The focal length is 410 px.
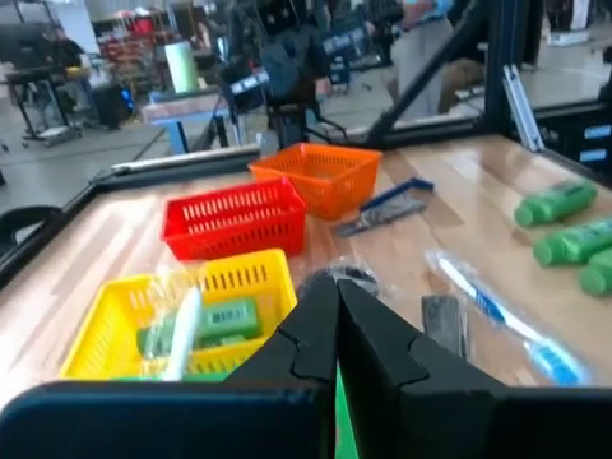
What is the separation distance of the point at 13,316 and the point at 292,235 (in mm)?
332

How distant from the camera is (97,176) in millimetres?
859

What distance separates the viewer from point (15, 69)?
420.4cm

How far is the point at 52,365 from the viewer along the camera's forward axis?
1.232 feet

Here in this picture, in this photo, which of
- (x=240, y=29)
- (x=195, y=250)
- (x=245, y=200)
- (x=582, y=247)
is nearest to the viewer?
(x=582, y=247)

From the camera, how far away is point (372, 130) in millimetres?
819

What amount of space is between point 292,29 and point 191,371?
1.356ft

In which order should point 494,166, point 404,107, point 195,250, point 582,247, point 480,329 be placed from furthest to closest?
1. point 404,107
2. point 494,166
3. point 195,250
4. point 582,247
5. point 480,329

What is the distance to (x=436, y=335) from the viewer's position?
1.119 ft

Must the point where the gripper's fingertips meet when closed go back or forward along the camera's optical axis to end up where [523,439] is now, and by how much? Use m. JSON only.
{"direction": "back", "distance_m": 0.075}

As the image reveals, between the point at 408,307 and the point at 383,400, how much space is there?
329 millimetres

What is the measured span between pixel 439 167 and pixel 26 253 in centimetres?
64.9

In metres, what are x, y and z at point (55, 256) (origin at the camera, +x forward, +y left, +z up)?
(0.589, 0.365, -0.040)

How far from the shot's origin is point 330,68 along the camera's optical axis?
0.51 meters

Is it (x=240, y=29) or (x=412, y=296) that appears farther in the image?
(x=240, y=29)

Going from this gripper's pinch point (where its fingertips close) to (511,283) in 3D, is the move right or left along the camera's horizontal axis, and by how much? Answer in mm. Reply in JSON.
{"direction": "right", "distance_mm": 187}

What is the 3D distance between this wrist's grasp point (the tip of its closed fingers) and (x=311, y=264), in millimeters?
366

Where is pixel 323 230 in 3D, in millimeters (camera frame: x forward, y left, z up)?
(547, -23, -1)

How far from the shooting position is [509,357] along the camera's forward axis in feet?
1.02

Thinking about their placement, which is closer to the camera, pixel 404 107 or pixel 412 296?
pixel 412 296

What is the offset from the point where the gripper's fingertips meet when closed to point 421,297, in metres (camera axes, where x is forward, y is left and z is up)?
(0.283, -0.102, -0.045)

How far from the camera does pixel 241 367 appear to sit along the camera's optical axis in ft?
0.21

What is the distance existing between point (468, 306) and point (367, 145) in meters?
0.51

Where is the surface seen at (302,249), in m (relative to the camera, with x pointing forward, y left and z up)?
(0.498, 0.004, -0.024)

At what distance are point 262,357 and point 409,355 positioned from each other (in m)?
0.02

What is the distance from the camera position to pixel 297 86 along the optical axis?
50.8 centimetres
